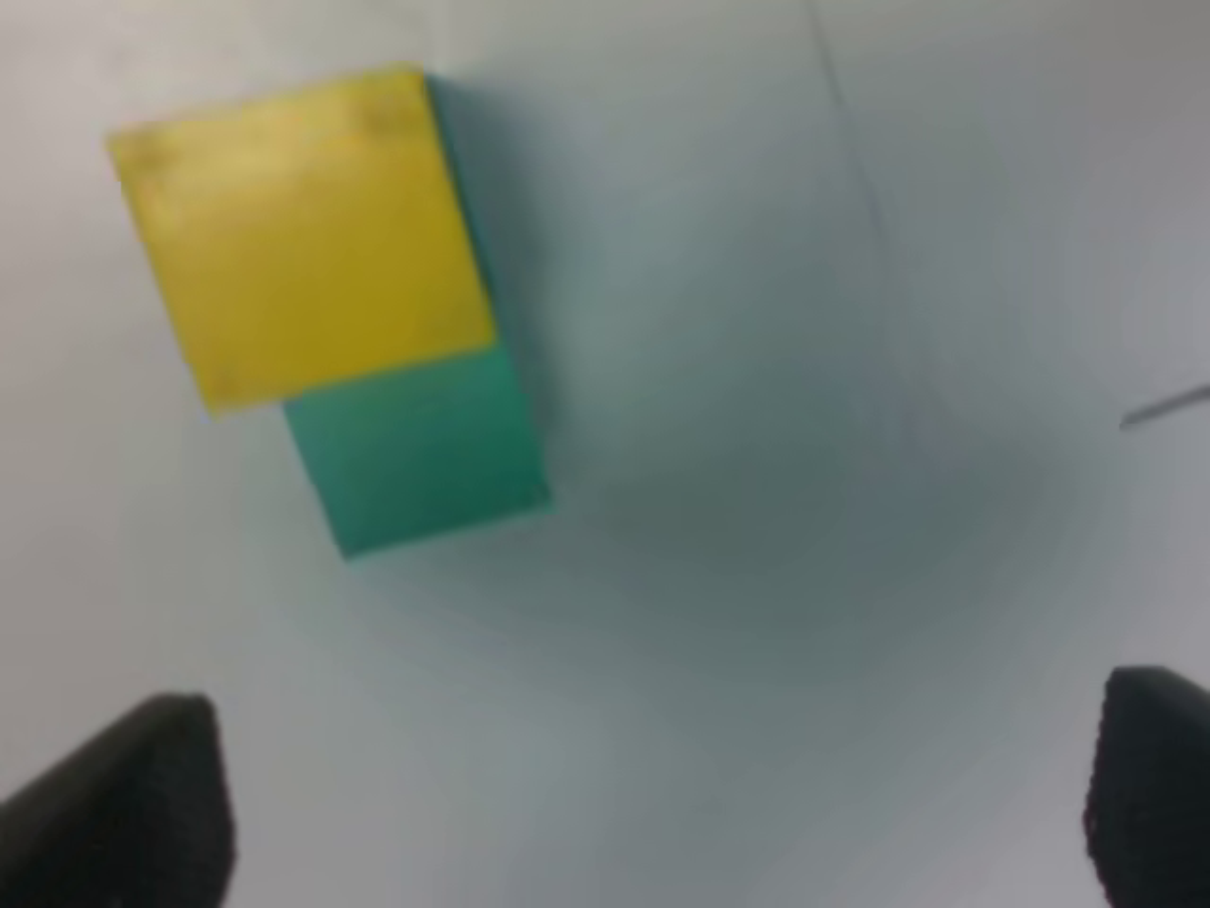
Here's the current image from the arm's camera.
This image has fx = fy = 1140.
The width across the yellow cube works out to 1.8 in.
